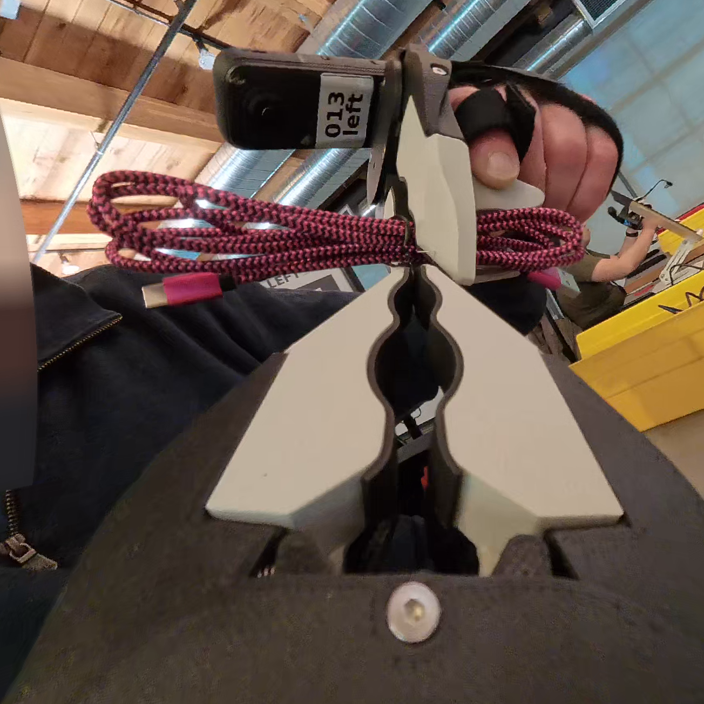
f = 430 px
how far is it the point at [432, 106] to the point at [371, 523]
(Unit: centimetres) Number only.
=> 14.1
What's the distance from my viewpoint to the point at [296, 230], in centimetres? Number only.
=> 14.1
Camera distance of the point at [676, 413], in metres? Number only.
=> 0.423
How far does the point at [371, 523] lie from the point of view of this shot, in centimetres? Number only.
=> 7.9
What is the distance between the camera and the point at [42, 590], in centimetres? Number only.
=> 25.8
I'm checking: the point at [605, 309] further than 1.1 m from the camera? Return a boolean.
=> true
